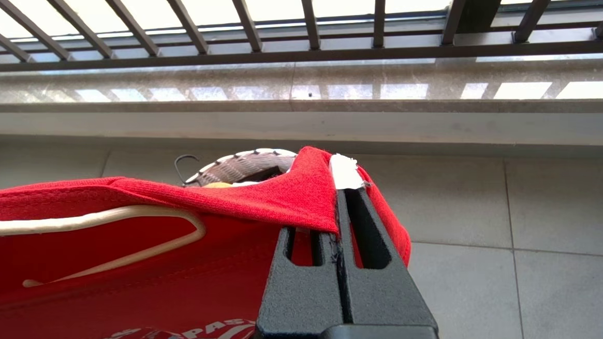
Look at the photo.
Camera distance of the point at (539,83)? 25.3 in.
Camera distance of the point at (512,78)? 25.8 in.
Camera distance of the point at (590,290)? 28.6 in.
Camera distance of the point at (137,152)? 43.4 in.
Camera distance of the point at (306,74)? 29.5 in.
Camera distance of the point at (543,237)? 30.8 in.
